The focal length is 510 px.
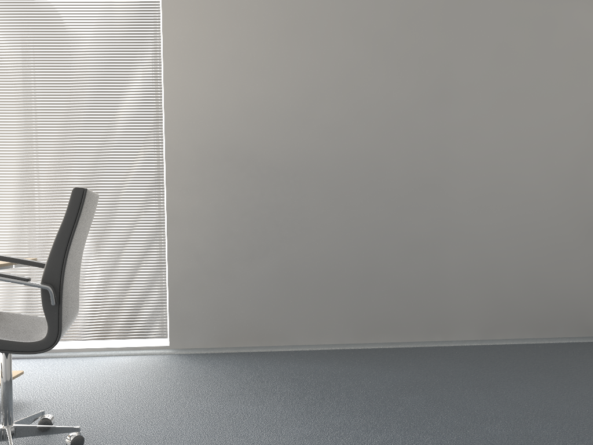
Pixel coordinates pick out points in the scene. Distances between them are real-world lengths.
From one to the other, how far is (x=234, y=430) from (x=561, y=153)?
2911 mm

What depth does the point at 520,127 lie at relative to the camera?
361 centimetres

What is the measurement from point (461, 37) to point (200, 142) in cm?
196

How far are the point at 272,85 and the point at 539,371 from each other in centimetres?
246

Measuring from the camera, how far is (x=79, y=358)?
345 cm

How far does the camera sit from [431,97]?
11.8ft

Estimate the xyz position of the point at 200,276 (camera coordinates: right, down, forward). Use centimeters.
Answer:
(-66, 37, 354)

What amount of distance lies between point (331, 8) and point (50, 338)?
2788 mm

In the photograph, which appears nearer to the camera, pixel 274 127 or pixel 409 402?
pixel 409 402

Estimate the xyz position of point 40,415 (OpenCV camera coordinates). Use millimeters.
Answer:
(-1127, 847, 2258)

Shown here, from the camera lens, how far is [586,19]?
3.62 m

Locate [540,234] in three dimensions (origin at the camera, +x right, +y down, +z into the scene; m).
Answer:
(1.72, 0.08, 3.63)

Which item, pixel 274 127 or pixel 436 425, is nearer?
pixel 436 425

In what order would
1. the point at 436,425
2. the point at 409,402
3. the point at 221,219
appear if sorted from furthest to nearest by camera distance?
the point at 221,219, the point at 409,402, the point at 436,425

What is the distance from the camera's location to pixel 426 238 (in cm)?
360

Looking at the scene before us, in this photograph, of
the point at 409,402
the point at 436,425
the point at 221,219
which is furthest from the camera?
the point at 221,219

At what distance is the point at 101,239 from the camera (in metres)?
3.58

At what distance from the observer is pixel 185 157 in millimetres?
3526

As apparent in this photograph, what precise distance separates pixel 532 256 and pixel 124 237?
9.42 feet

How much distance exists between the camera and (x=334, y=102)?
3.56m

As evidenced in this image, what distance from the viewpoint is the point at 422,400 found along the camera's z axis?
2542 millimetres

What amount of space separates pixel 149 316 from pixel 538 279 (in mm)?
2750

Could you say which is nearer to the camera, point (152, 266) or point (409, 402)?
point (409, 402)
